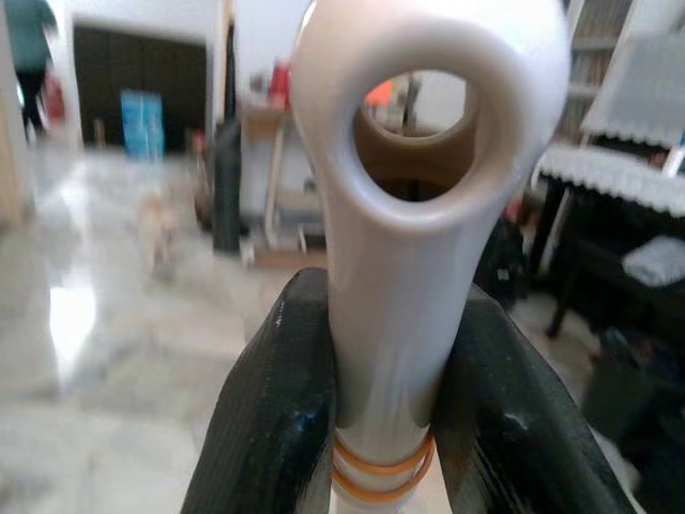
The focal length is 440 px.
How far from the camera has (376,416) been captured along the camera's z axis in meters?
0.07

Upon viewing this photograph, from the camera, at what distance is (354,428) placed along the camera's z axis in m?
0.08

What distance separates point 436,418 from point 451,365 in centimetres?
1.3

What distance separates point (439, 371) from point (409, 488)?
38 mm

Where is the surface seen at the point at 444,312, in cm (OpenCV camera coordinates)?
(1.4, 0.8, 6.2)

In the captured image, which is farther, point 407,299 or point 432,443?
point 432,443

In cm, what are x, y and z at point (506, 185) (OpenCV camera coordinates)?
(2.2, -1.0, 6.1)

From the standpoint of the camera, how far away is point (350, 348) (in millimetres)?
67

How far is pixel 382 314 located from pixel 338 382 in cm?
1.9

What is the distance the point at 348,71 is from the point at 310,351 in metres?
0.04

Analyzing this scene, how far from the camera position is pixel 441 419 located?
0.08 metres

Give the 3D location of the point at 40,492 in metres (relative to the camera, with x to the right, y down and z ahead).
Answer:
(-0.637, 0.488, 0.897)

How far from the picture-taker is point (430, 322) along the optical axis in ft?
0.20

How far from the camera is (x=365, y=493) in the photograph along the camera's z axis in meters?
0.09

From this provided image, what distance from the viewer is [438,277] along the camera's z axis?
2.29 inches

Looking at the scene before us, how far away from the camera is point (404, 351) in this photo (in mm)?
65

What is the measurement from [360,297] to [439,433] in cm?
3.5

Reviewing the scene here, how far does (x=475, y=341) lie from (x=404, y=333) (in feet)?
0.05

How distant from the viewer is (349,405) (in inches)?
2.94

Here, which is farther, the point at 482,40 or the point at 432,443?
the point at 432,443
